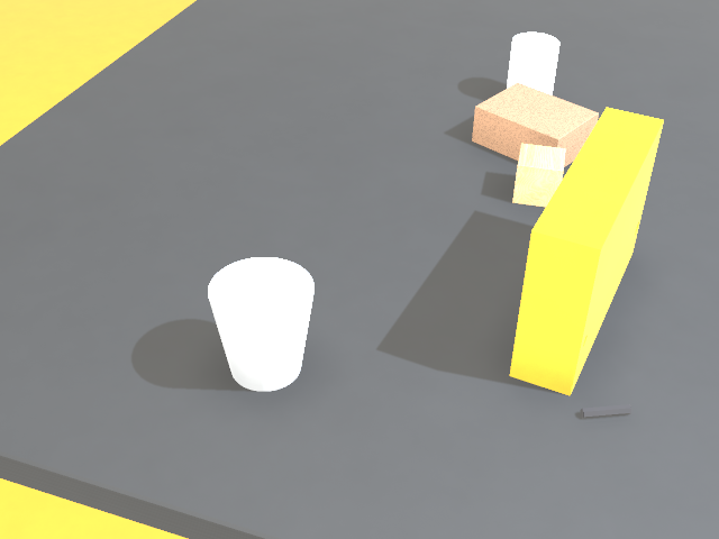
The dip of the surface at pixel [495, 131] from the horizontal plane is 90 deg.
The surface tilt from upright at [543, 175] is 0 deg.
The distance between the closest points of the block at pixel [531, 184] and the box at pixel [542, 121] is 17 millimetres.
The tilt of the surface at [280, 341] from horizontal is 81 deg.
